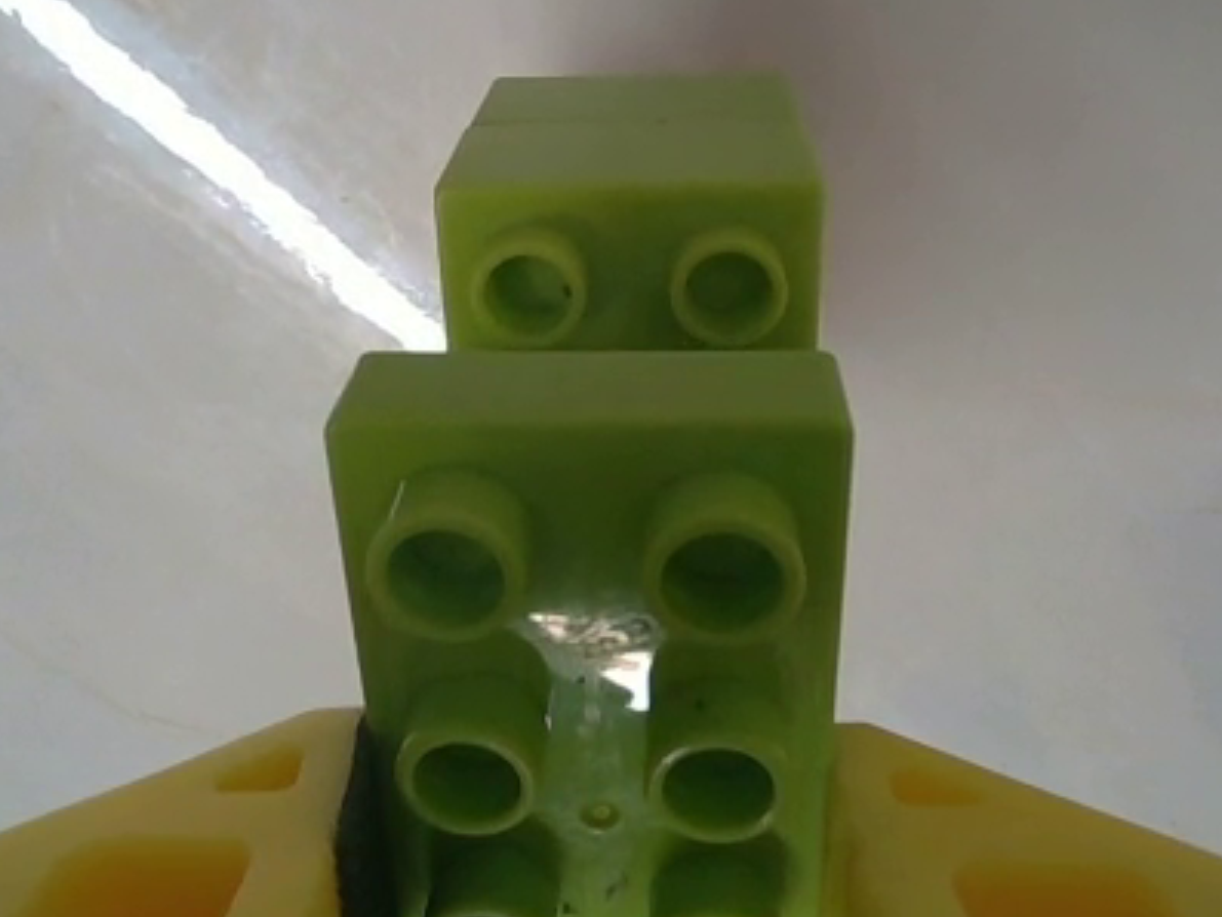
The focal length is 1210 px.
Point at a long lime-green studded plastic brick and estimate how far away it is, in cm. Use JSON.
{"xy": [592, 540], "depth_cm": 7.6}
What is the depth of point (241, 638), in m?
0.221
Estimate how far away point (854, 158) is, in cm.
17.3
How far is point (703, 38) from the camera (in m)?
0.167
